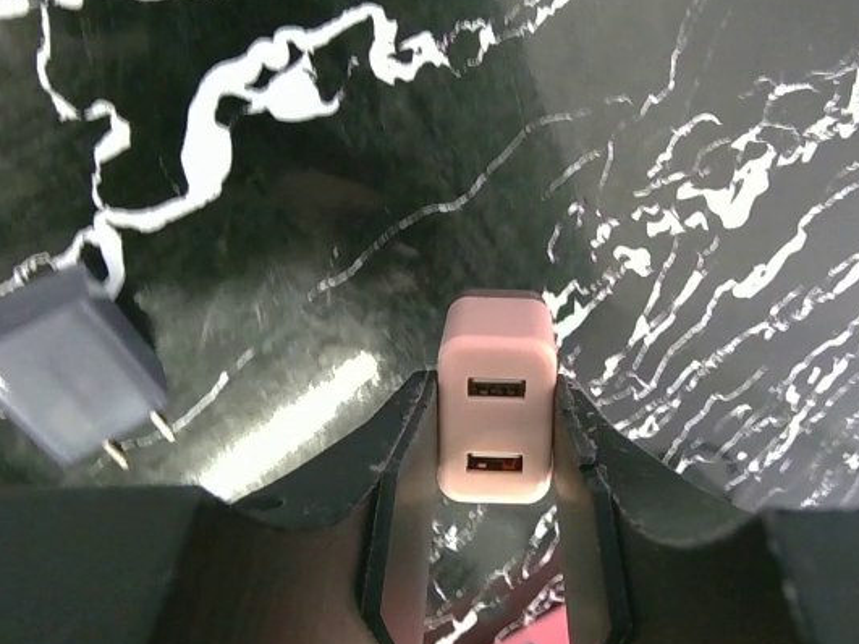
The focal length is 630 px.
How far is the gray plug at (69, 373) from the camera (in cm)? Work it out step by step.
Actual size ≈ 4.3 cm
Edge pixels: (7, 295), (122, 439)
Size in pixels = √((122 - 7)² + (439 - 295)²) = 184 px
Depth = focal length · actual size / size in pixels = 630 · 4.3 / 184 = 14.7 cm
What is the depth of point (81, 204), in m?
0.150
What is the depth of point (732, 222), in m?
0.286
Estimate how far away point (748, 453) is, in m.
0.380
